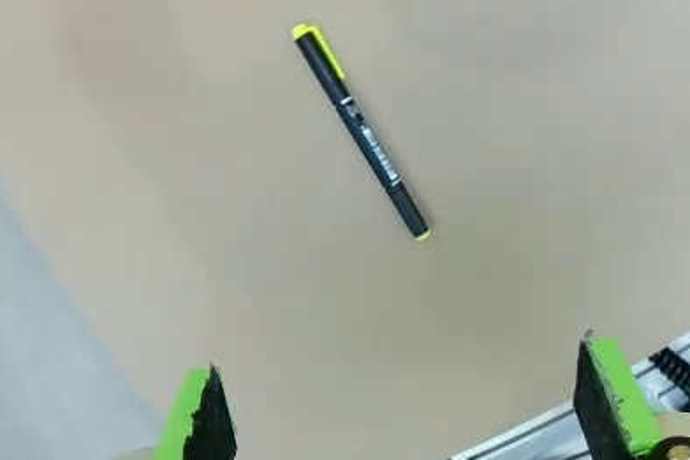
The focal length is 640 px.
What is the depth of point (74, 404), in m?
1.568
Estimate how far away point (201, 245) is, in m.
0.384
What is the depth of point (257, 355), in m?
0.392
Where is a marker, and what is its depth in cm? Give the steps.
Pixel: (326, 69)
Opposite edges: (300, 25), (427, 236)
Span in the image = √((427 - 300)² + (236 - 25)²) = 246 px
Actual span ≈ 13.5 cm
Depth = focal length · actual span / span in the image = 640 · 13.5 / 246 = 35.1 cm
